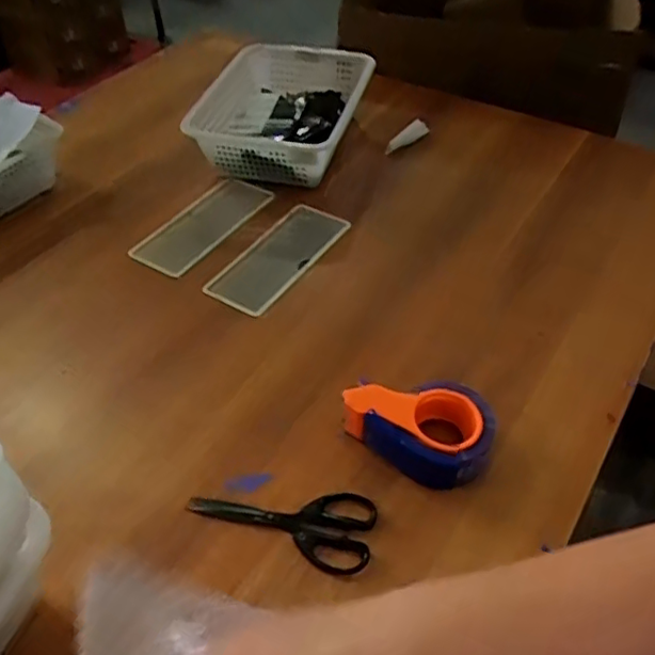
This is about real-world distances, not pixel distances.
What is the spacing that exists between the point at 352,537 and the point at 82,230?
0.645 meters

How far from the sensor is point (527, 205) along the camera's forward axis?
1.294m

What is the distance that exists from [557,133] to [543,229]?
0.329m

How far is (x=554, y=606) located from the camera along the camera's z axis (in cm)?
33.5

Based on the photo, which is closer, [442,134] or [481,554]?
[481,554]

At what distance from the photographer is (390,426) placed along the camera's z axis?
2.304ft

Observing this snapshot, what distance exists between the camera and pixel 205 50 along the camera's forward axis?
1.411m

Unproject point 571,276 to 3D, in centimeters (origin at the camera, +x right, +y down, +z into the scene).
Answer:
(56.3, -11.7, 149.5)

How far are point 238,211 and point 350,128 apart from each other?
0.853ft

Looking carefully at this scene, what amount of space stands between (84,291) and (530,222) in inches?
35.11

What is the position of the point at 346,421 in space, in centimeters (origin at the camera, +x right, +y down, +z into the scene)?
(2.2, 11.1, 76.3)

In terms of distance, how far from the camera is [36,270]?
0.993 meters

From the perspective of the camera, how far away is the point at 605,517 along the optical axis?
1.502 meters

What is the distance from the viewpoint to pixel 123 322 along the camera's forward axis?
95.6cm

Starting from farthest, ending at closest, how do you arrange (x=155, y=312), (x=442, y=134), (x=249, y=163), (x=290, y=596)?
(x=442, y=134)
(x=249, y=163)
(x=155, y=312)
(x=290, y=596)

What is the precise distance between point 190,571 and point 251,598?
0.068 metres

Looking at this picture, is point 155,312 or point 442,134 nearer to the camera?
point 155,312

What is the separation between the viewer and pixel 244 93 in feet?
4.138

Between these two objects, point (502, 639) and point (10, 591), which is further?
point (10, 591)

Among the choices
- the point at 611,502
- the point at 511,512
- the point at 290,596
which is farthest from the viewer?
the point at 611,502

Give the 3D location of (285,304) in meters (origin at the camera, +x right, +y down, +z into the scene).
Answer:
(-0.061, -0.033, 0.945)

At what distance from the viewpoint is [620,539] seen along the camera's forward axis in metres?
0.365

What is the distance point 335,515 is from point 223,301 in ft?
1.228
